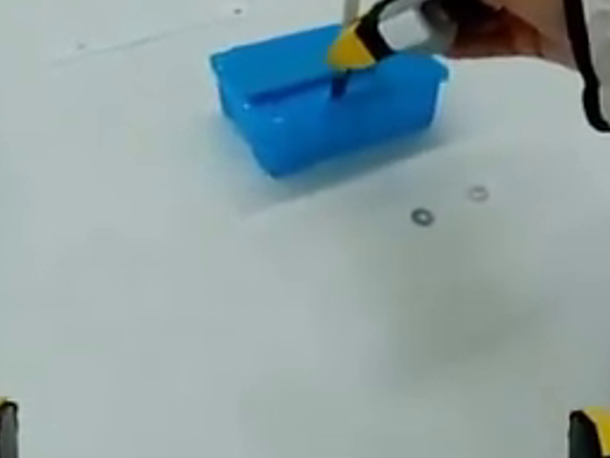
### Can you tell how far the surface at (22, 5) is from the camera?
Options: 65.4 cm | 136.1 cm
65.4 cm

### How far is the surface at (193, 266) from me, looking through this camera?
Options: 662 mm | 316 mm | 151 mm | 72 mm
316 mm

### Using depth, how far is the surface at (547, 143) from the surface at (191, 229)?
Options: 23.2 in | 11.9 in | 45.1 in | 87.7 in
11.9 in

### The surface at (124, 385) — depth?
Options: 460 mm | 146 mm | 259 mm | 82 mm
259 mm

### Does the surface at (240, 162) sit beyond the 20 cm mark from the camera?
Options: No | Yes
Yes

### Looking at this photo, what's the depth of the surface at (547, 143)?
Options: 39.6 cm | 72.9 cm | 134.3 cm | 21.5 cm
39.6 cm

